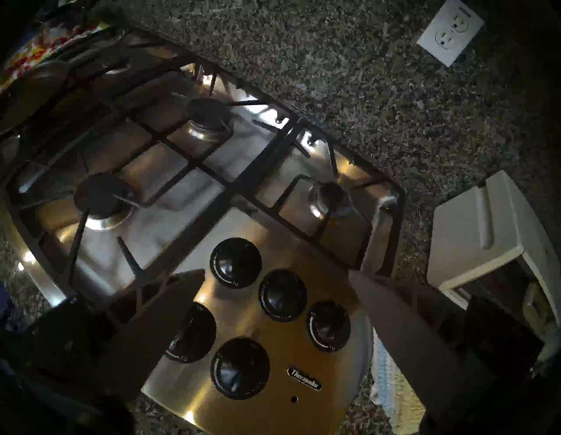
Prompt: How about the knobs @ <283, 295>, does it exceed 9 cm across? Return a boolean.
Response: False

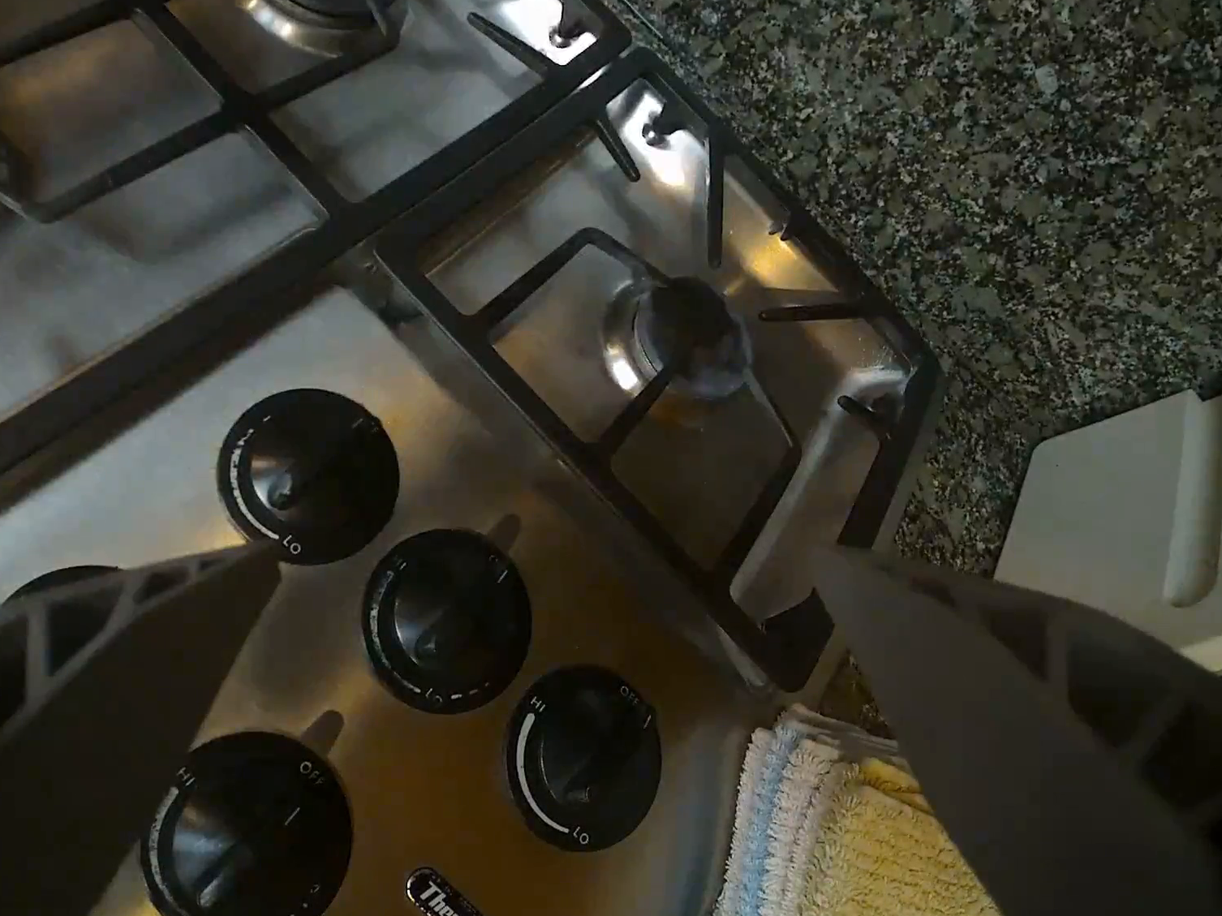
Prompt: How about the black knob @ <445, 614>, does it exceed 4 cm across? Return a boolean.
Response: True

